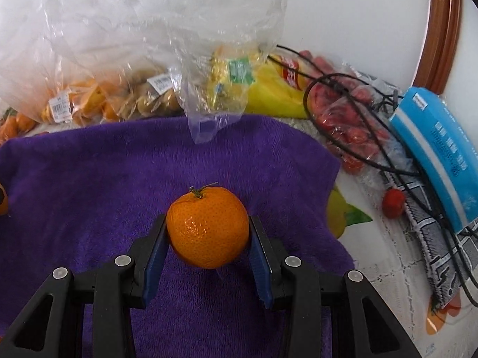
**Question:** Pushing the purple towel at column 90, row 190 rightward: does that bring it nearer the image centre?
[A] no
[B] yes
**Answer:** B

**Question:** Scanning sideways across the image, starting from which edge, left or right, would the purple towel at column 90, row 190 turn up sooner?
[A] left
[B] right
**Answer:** A

